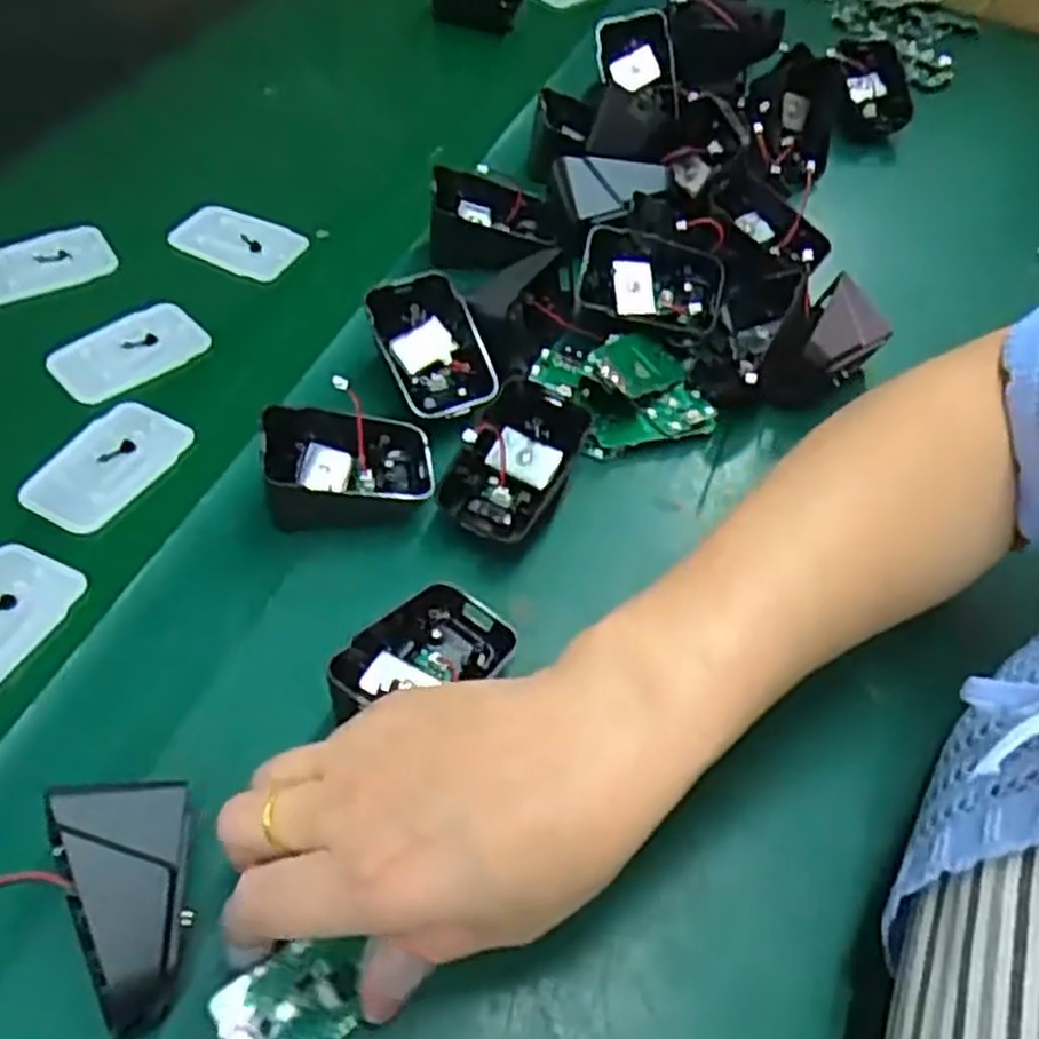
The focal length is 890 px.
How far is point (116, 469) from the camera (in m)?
0.385
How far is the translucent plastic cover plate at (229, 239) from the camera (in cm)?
48.8
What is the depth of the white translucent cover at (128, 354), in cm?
43.1
